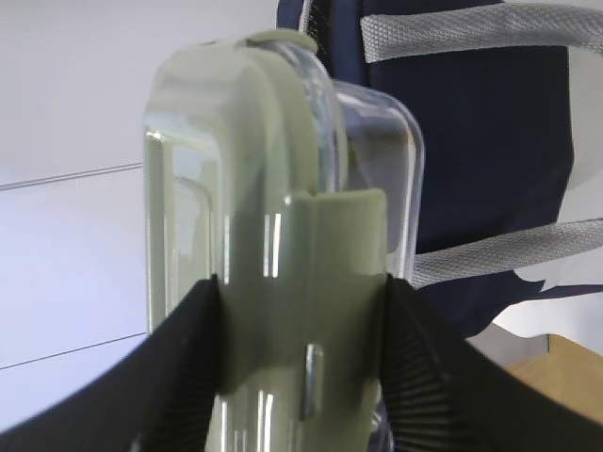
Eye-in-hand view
Which is closer: point x=517, y=259, point x=202, y=231?
Answer:
point x=202, y=231
Give me the range from the camera to point x=191, y=249. Use centimetres. Number only.
Answer:
13.1
Estimate the camera's range to point x=302, y=225. Use centimetres. Number only.
Answer:
9.3
How far apart, point to point, are point x=517, y=259 and point x=52, y=109, in centimetres? Number only.
Answer:
72.7
Can you tell how far point x=557, y=286 is from the camera, in centimetres? Number only.
Answer:
28.5
Is point x=483, y=48 nearer to the camera than point x=52, y=109, or the other way round?
Answer:
point x=483, y=48
